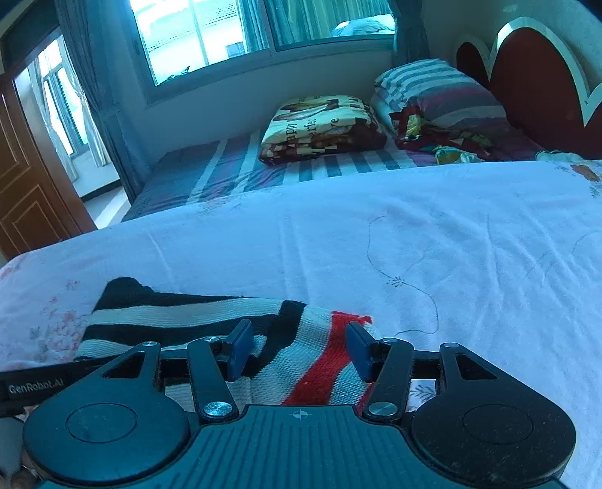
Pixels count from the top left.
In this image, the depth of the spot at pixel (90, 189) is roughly 296 cm.
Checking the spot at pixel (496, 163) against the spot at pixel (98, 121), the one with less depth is the spot at pixel (496, 163).
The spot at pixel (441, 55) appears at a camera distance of 121 cm.
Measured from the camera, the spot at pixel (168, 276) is 27 cm away.
